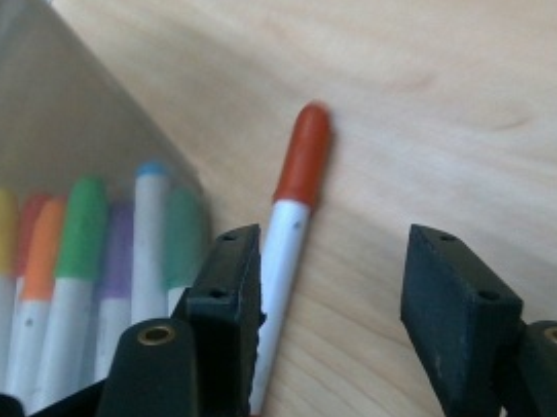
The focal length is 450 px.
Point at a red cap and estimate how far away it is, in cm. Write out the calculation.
Position in the image: (313, 132)
Opposite edges: (289, 149), (324, 159)
Span in the image = √((324 − 289)² + (159 − 149)²) = 36 px
Real span ≈ 1.5 cm
Distance from the camera = focal length × real span ÷ span in the image = 450 × 1.5 ÷ 36 = 18.8 cm
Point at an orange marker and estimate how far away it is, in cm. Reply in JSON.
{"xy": [38, 290], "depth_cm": 17.7}
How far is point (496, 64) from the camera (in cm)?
17.9
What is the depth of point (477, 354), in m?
0.076
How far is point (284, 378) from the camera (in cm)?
17.0
